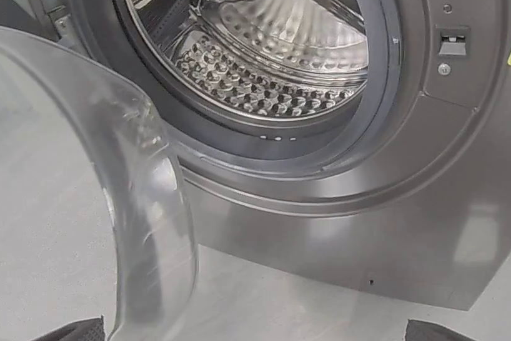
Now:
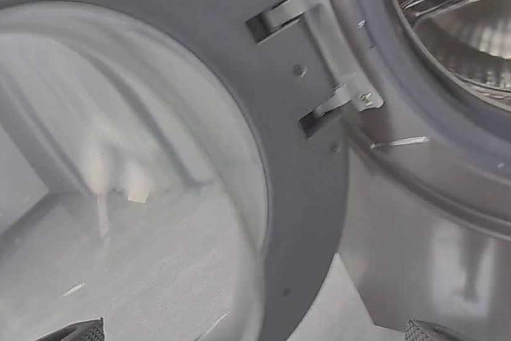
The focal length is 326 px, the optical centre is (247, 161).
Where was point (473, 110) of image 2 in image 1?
[188, 107]
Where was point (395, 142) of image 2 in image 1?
[136, 124]
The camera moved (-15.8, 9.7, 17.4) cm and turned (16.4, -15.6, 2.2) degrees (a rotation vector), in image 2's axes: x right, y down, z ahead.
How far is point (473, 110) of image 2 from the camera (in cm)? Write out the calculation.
Match in image 1: (188, 107)
Lens distortion: too large to triangulate
Depth by eye ~ 24.7 cm
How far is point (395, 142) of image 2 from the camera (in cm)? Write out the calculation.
Match in image 1: (136, 124)
Lens distortion: too large to triangulate
Depth by eye ~ 27.0 cm
